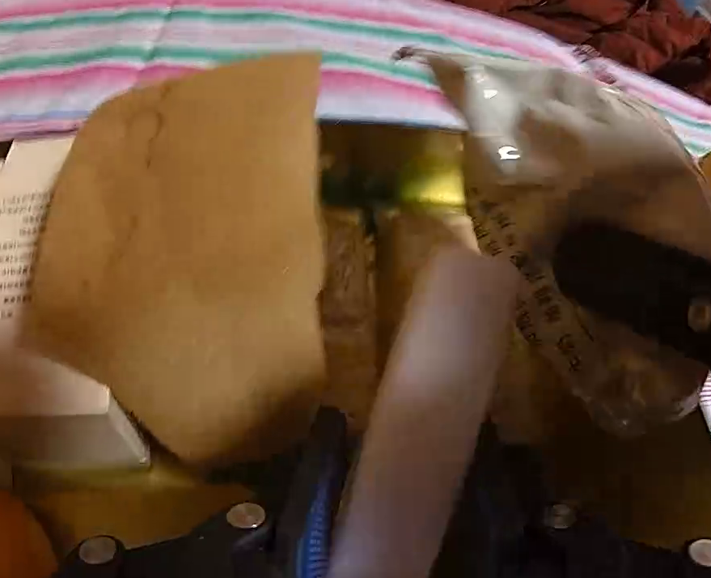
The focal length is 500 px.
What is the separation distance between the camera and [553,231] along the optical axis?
10.4 centimetres

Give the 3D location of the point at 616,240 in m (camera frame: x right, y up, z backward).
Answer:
(0.052, 0.010, -0.089)

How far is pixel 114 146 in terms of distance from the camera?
0.100 m

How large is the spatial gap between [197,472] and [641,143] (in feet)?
0.501

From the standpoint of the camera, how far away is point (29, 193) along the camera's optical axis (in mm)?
127

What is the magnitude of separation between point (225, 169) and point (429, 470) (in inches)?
2.92

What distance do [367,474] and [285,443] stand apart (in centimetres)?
5.3

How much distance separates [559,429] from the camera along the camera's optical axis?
0.577 ft

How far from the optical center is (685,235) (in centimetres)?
8.4

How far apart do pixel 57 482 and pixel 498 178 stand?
158 millimetres

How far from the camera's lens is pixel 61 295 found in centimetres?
9.9

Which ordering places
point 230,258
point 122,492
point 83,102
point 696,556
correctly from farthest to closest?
1. point 83,102
2. point 122,492
3. point 230,258
4. point 696,556

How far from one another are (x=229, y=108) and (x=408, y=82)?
0.629 ft

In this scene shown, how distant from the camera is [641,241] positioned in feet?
0.279

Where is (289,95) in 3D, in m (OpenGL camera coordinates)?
(-0.016, 0.044, -0.107)

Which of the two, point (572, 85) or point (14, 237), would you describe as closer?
point (572, 85)

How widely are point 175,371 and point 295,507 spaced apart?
47 mm

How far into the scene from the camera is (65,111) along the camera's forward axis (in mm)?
209

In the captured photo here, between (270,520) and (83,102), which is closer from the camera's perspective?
(270,520)

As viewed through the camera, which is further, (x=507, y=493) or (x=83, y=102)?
(x=83, y=102)

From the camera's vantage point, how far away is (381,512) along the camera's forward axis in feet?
0.292

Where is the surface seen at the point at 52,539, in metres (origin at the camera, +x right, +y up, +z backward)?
(-0.098, -0.078, -0.121)

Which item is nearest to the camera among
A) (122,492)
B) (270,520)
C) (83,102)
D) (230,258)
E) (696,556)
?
(696,556)
